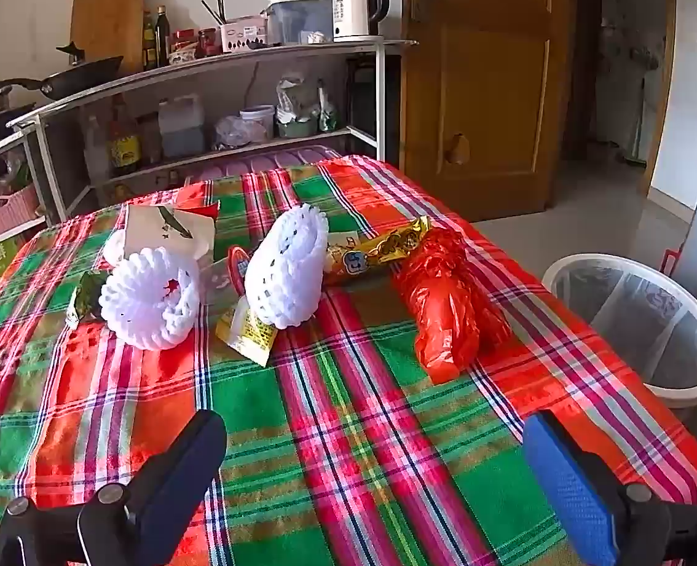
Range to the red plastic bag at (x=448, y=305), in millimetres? 205mm.
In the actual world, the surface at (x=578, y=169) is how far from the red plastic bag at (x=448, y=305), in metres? 2.751m.
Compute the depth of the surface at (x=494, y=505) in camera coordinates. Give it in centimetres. 14.5cm.
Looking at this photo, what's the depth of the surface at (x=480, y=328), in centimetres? 21.3cm.
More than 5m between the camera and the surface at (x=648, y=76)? Nope.
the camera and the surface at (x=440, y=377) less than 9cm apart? Nope.
